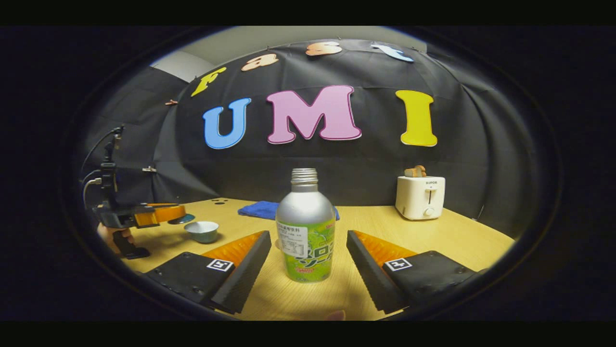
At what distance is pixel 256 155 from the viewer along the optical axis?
66.5cm

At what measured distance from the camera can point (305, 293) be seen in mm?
148

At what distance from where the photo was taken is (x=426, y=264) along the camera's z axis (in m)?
0.063

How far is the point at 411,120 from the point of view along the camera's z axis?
0.444 metres

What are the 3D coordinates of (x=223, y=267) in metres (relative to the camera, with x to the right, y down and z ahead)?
(-0.047, 0.052, 0.072)

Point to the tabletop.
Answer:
[462,241]

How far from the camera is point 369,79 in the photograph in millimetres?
454

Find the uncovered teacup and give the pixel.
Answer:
(202, 231)

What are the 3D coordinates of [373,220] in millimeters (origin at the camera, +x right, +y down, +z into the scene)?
(192, 100, 401)

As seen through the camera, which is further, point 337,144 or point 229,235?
point 337,144

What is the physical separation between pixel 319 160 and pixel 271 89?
17.46 inches

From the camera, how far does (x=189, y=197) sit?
746 millimetres

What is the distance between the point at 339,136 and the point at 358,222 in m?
0.353

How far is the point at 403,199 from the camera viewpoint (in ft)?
1.343

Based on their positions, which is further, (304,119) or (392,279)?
(304,119)

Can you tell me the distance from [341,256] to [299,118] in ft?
1.841

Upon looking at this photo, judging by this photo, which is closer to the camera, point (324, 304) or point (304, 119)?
point (324, 304)

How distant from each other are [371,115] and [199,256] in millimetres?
633

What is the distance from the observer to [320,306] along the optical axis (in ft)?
0.403
